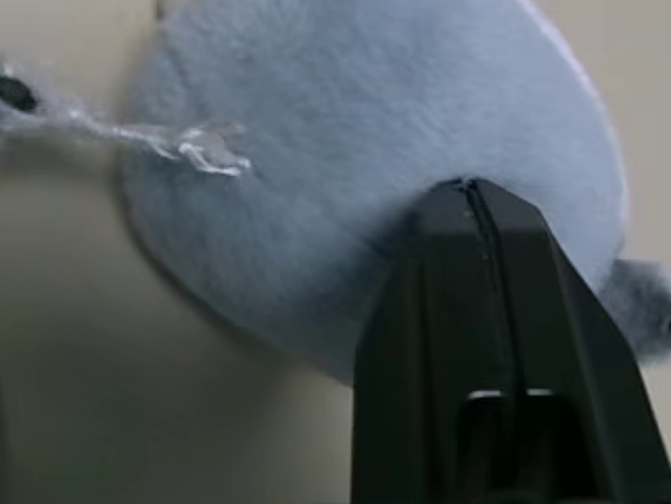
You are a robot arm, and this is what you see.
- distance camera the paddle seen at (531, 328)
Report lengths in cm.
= not in view
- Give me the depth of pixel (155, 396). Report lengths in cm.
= 15.7
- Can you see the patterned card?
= no
